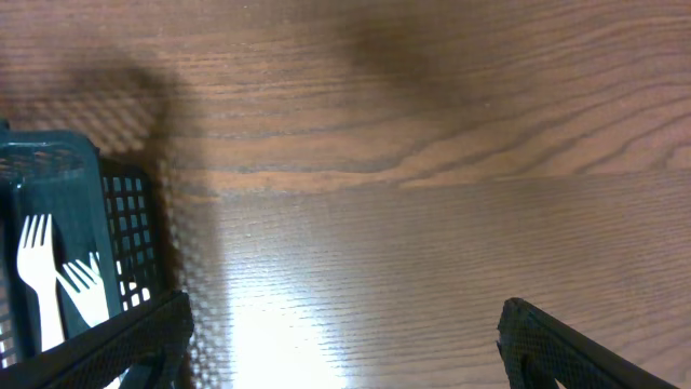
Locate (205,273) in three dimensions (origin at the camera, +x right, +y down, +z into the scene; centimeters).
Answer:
(-10.7, 6.3, 27.3)

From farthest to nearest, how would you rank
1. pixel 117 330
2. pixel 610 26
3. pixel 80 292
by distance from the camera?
pixel 610 26
pixel 80 292
pixel 117 330

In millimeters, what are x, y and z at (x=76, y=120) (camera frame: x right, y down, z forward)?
(-203, -55, 265)

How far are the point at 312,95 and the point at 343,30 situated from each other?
56mm

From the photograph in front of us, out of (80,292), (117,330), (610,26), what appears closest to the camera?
(117,330)

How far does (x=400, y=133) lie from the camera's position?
27.7cm

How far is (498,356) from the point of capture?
0.285m

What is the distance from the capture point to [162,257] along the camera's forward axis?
0.880ft

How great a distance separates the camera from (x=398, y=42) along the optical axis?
0.275m

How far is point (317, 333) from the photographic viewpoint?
0.278 m

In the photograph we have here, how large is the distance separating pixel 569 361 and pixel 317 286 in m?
0.222

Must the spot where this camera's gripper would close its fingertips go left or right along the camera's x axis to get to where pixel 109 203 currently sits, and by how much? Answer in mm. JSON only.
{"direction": "left", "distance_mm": 133}

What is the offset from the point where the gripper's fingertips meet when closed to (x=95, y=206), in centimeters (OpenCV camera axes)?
(-13.2, -2.7, 9.1)

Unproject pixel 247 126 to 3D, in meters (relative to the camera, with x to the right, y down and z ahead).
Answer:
(-0.073, -0.051, 0.271)

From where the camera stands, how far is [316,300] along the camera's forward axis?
0.910ft

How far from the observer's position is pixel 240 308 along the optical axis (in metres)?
0.275

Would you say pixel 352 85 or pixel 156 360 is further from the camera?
pixel 352 85

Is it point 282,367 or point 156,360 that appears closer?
point 156,360

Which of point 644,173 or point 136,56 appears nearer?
point 136,56

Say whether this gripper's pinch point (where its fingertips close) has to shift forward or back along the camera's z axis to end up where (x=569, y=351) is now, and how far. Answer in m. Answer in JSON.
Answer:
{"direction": "back", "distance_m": 0.027}

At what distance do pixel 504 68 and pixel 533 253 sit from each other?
0.496 ft

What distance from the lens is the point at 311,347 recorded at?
0.278 meters

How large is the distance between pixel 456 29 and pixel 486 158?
10.5cm

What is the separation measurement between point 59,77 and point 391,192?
268 mm

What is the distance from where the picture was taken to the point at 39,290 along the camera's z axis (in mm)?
255

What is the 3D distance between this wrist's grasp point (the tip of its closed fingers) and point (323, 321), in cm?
19.6

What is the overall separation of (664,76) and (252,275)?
37.1 centimetres
